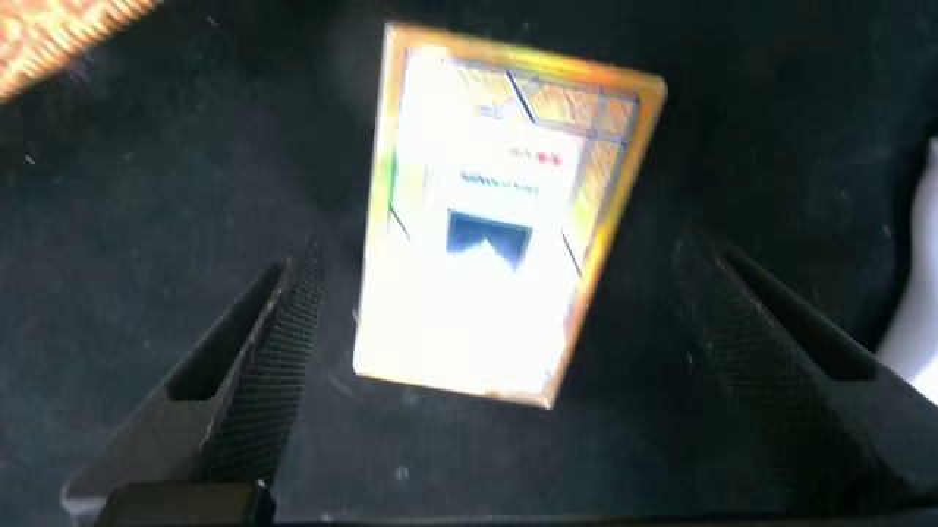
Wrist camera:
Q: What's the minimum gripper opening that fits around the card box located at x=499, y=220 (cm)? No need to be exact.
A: about 6 cm
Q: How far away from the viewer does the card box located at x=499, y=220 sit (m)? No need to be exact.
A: about 0.12 m
